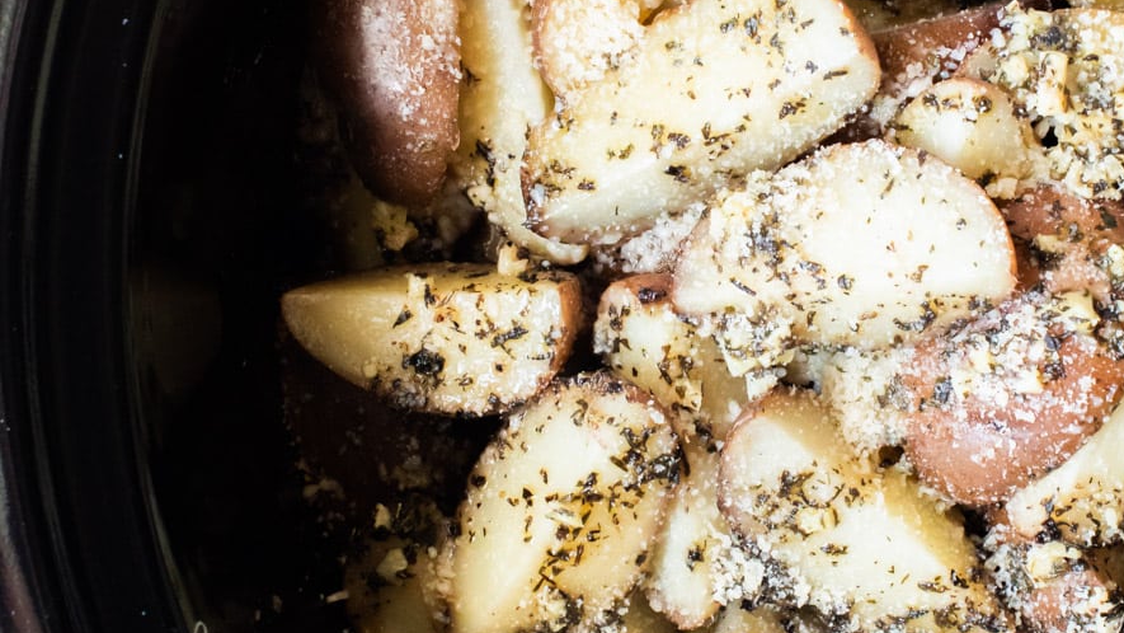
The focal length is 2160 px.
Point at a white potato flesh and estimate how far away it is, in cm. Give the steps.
Pixel: (702, 107)
Edge pixels: (528, 207), (849, 15)
Span in the image = sqrt((849 - 528)^2 + (207 - 15)^2) = 374 px
Physical span ≈ 6.2 cm
Distance = focal length * physical span / span in the image = 2160 * 6.2 / 374 = 35.8 cm
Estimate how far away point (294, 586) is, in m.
0.364
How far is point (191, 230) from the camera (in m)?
0.353
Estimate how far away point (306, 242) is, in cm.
38.1
